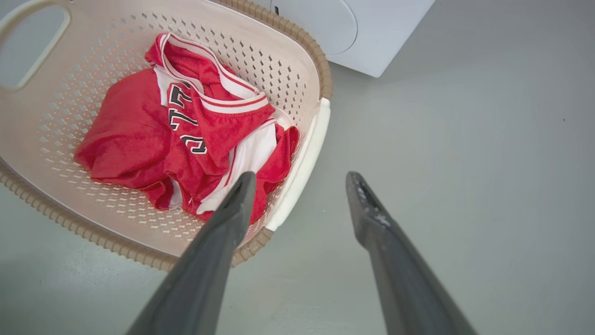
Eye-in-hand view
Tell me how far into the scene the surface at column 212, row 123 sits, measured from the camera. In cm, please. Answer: About 31.0 centimeters.
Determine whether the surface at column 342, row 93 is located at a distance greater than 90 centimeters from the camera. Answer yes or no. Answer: No.
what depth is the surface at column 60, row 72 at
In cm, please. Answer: Looks like 26.8 centimeters.
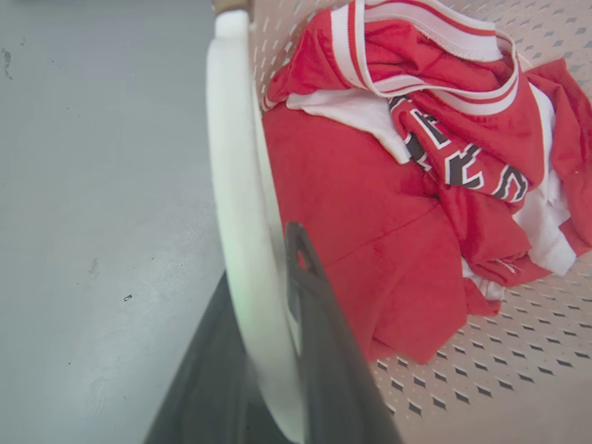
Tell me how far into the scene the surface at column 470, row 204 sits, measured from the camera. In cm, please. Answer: About 22.2 centimeters.
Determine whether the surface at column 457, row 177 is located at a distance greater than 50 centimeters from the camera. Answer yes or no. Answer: No.
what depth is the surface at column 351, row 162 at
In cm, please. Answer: Looks like 21.9 centimeters.
